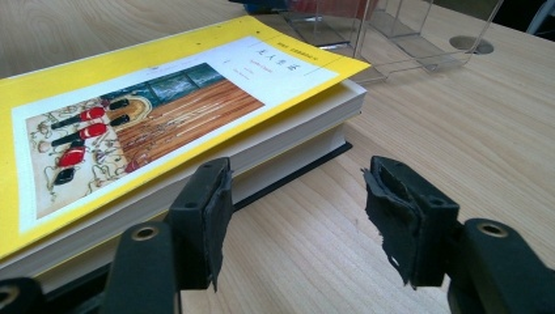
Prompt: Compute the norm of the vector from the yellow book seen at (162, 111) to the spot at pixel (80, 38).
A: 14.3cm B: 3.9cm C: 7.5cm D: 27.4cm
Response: D: 27.4cm

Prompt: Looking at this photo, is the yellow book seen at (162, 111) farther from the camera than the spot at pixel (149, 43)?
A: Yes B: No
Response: B: No

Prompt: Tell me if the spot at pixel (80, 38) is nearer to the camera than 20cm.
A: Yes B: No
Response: B: No

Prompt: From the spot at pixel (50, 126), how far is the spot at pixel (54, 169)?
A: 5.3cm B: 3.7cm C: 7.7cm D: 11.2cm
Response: B: 3.7cm

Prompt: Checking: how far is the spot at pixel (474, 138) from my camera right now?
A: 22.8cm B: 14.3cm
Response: A: 22.8cm

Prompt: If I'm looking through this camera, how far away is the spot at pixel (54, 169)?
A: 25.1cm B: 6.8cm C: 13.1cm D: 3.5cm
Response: C: 13.1cm

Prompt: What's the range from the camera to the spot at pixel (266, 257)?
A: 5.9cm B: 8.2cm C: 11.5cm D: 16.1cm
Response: D: 16.1cm

